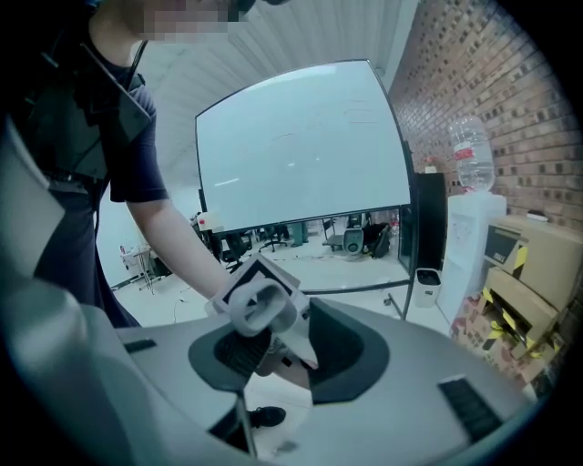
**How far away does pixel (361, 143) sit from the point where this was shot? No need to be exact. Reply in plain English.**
Measured from the camera, pixel (361, 143) is 54 centimetres away.

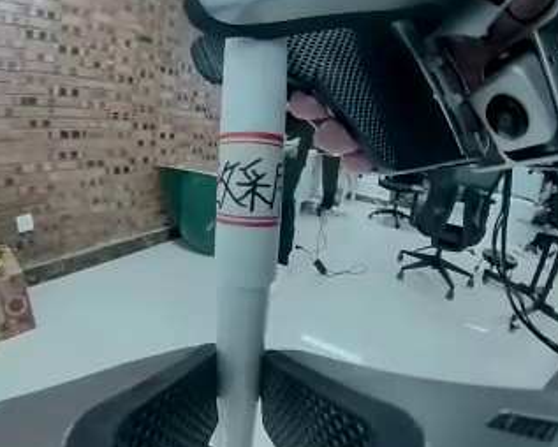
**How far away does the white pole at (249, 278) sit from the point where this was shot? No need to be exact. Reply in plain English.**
Measured from the camera, the white pole at (249, 278) is 7 centimetres away.

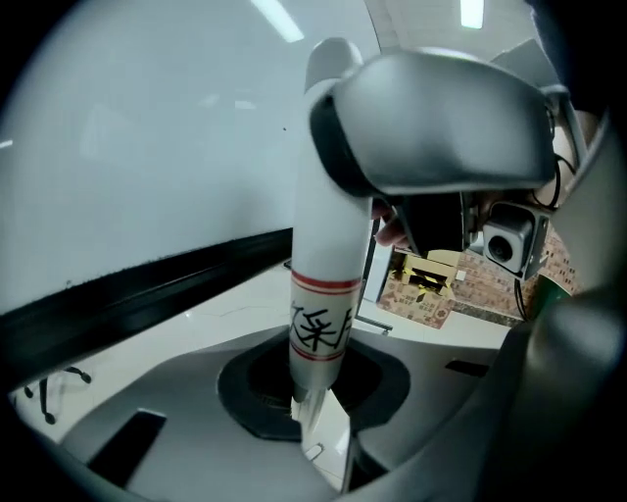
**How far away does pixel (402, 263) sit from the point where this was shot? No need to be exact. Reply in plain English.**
Measured from the camera, pixel (402, 263) is 119 centimetres away.

